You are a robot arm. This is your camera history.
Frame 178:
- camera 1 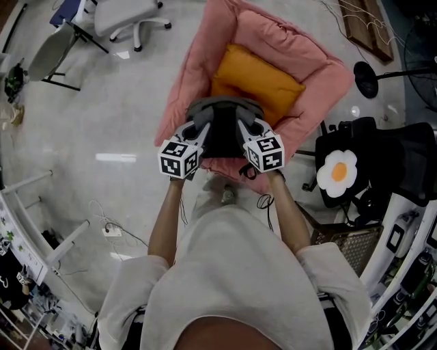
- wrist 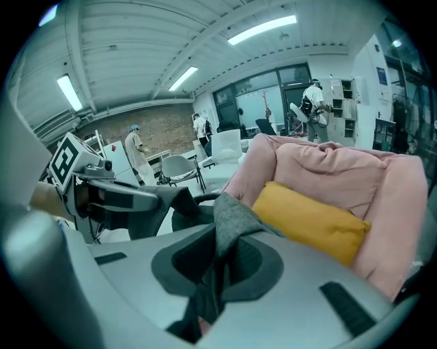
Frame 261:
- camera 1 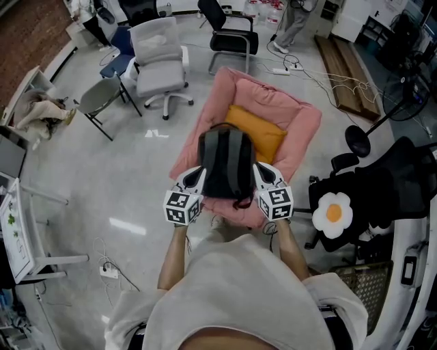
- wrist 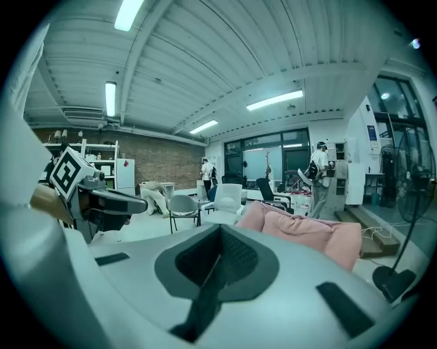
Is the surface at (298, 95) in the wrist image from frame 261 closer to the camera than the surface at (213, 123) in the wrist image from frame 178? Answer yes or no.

Yes

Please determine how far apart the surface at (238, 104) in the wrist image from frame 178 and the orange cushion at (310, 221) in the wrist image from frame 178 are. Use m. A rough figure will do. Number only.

4.3

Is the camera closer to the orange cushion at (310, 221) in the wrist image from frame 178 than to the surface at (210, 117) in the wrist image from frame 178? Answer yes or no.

Yes

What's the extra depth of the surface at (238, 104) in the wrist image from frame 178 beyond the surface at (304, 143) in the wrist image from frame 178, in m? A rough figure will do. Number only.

3.1

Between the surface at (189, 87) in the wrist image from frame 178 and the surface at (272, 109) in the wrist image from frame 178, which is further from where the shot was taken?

surface at (189, 87) in the wrist image from frame 178

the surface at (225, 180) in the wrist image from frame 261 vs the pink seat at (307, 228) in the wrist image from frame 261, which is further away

surface at (225, 180) in the wrist image from frame 261

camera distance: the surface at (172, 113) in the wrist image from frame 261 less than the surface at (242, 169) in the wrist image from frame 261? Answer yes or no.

Yes

